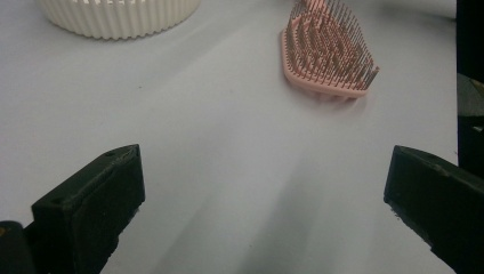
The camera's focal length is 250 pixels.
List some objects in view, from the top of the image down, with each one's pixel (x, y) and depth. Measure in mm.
white ribbed bowl: [115, 19]; 187 mm
pink hair brush: [324, 49]; 228 mm

